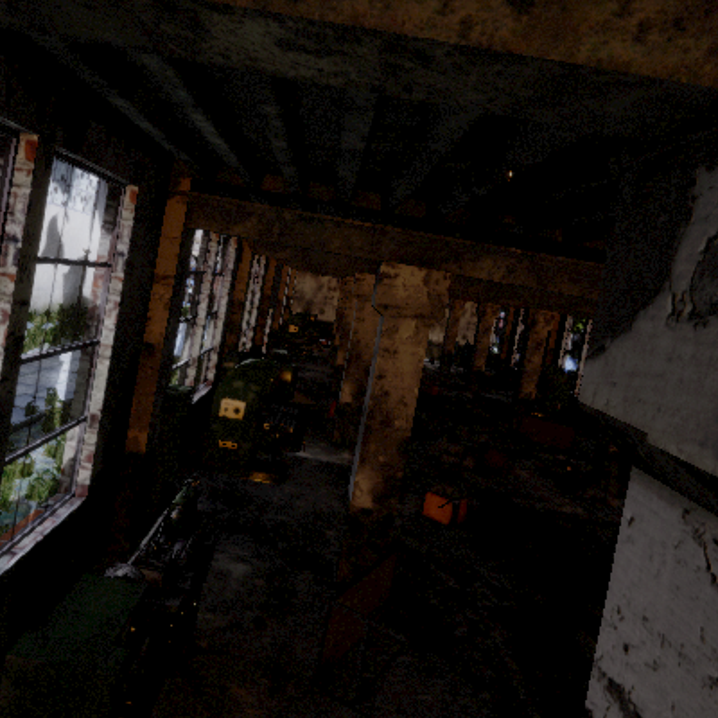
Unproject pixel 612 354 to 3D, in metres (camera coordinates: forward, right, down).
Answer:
(1.18, 0.49, -0.02)

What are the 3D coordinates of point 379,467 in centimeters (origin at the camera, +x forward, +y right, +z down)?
(696, 21, 123)

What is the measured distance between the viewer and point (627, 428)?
111 cm

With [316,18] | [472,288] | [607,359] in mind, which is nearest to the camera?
[316,18]

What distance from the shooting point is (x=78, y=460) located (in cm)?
568

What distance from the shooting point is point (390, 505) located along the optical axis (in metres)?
7.02

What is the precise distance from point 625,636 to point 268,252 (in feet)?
39.0

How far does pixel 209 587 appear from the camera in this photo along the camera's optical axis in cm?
660

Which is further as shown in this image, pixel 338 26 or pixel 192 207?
pixel 192 207

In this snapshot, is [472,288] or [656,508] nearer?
[656,508]

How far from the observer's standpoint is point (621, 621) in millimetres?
1293

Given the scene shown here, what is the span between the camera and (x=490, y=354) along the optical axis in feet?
97.5

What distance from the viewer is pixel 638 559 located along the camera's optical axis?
126cm

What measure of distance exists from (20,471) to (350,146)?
7527 mm

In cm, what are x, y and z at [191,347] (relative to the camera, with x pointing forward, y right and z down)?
(986, -297, -24)

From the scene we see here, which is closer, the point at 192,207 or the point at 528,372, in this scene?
the point at 192,207

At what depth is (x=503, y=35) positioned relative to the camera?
794mm

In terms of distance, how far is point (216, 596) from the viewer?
646 centimetres

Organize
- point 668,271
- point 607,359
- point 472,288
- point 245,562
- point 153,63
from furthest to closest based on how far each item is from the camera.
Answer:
point 472,288
point 245,562
point 153,63
point 607,359
point 668,271

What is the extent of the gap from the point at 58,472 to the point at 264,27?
31.3ft

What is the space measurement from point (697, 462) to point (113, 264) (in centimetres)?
554

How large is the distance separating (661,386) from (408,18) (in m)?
0.72

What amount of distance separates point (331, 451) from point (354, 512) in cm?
574
